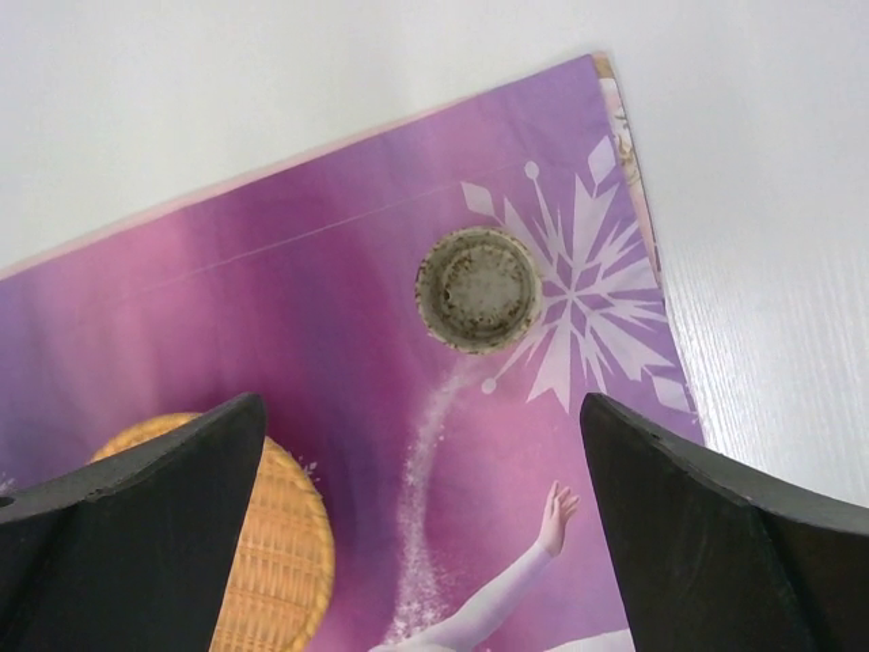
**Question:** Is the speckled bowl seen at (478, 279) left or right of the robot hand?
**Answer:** right

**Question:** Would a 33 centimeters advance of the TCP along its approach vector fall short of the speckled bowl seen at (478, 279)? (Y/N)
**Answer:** N

